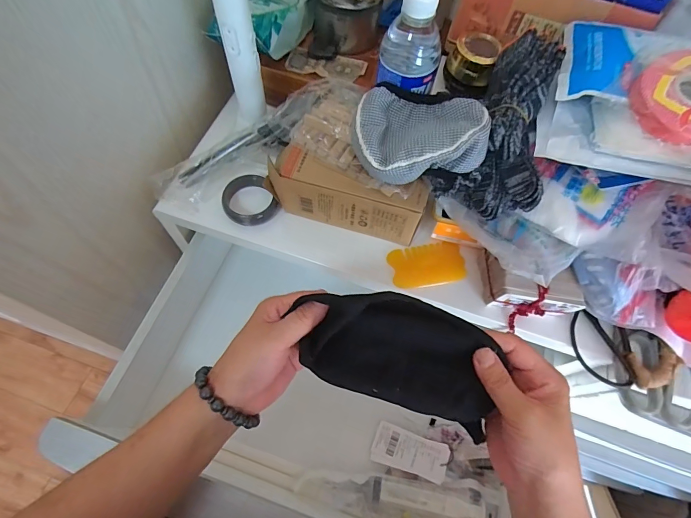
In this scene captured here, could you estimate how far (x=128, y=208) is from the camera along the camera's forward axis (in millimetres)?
464

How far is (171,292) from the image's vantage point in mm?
500

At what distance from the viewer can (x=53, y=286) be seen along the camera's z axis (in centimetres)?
40.7

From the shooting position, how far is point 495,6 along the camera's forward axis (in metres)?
0.418

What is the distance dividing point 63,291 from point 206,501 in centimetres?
28.0

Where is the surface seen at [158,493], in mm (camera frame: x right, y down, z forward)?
(-146, 183, 291)

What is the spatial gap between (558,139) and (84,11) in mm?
451

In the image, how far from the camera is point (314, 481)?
0.471 meters

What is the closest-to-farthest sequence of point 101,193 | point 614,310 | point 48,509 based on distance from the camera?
point 48,509 < point 614,310 < point 101,193

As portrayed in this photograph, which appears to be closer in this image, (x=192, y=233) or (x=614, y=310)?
(x=614, y=310)

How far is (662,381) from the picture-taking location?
0.397m

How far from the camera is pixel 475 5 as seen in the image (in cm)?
42.1

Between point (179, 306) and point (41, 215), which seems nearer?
point (41, 215)

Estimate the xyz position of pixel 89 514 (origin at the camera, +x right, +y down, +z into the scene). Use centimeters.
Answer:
(-18.2, 18.1, 26.4)

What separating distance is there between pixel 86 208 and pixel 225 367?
0.252 m

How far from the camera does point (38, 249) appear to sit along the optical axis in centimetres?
36.0

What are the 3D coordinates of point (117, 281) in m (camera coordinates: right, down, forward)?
(-0.308, 0.030, 0.502)

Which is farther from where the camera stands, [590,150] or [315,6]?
[315,6]

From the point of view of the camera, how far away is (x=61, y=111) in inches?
13.35

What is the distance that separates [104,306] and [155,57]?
0.324m

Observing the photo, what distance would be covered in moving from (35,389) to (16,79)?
1.416m

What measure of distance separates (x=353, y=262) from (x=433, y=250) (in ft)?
0.521

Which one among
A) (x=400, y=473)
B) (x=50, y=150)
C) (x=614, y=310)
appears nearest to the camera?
(x=50, y=150)
